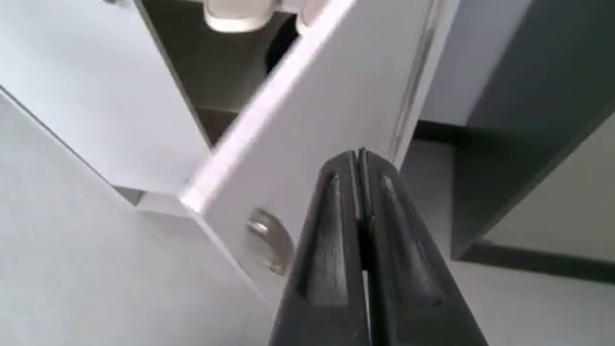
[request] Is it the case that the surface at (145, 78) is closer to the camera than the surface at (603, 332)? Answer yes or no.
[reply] Yes.
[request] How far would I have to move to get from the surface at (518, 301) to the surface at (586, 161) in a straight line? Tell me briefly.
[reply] ~53.9 centimeters
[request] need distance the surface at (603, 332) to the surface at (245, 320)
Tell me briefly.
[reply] Around 79.2 centimeters.
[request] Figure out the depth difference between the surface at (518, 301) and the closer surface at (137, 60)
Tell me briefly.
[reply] Around 44.7 centimeters, I think.
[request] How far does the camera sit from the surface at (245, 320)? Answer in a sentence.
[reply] The depth is 102.6 centimeters.
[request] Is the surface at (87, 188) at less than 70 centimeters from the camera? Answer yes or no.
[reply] No.
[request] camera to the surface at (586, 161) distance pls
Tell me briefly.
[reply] About 56.4 centimeters from the camera.
